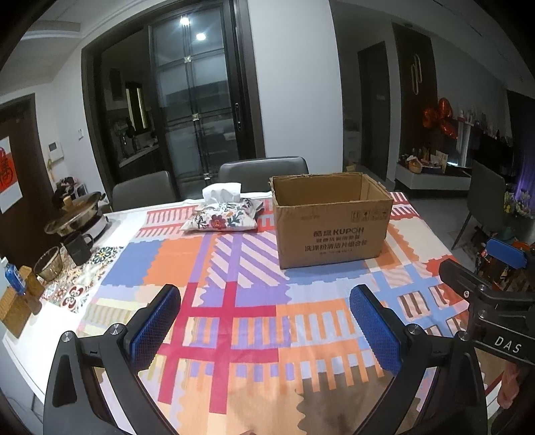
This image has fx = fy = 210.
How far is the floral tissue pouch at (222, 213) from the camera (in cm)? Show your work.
Real size ≈ 8.3 cm
Edge pixels: (222, 202), (222, 231)
Size in the image = 231 - 202 = 29 px
Distance = focal length · real size / size in the image = 210 · 8.3 / 29 = 60.1 cm
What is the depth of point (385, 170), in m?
2.58
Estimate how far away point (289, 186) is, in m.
0.47
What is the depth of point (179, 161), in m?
1.58
